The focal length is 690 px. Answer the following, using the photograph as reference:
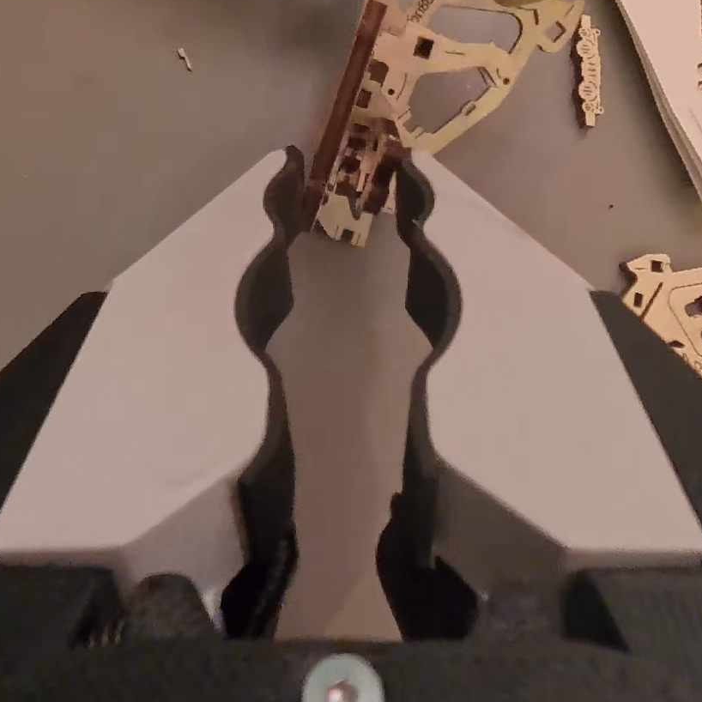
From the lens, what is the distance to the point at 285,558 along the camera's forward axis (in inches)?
6.77

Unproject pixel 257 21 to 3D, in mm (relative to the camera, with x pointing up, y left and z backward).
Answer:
(86, 24, -165)

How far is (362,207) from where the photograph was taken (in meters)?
0.148

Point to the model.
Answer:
(445,39)

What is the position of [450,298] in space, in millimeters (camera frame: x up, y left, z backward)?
(9, -14, -96)

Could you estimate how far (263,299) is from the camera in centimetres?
10.0

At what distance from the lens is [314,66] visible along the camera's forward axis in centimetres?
16.9

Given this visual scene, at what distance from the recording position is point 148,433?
77 mm

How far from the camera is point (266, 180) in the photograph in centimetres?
11.4

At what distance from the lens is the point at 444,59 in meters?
0.139

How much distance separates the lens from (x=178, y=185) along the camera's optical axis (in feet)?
0.536
